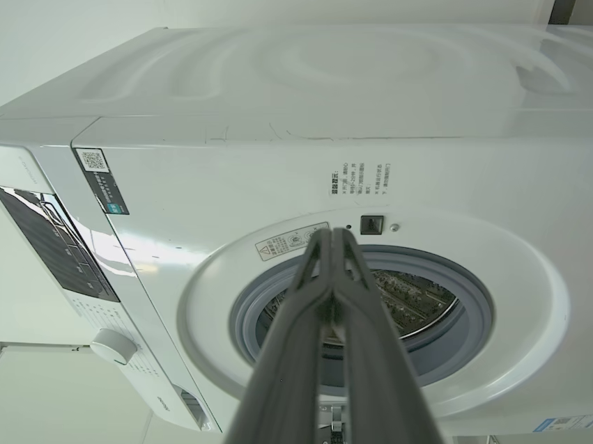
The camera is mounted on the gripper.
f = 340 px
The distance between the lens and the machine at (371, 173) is 26.8 cm.
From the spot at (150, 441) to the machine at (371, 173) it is 136.3 cm.
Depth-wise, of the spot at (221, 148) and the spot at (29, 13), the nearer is the spot at (221, 148).
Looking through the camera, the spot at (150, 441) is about 121.7 cm away.
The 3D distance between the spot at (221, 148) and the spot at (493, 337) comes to 41.8 cm.
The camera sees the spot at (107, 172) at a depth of 29.2 cm.
